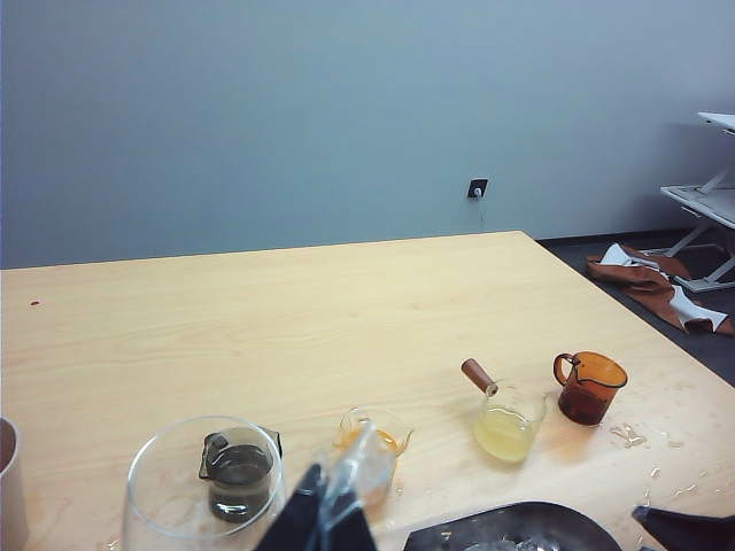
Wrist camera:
How far from the camera would you say the surface at (x=538, y=206) is? Looks like 2.69 m.
Do you see an amber cup anywhere? Yes
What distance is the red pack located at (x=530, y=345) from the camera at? I can't find the red pack in this picture.
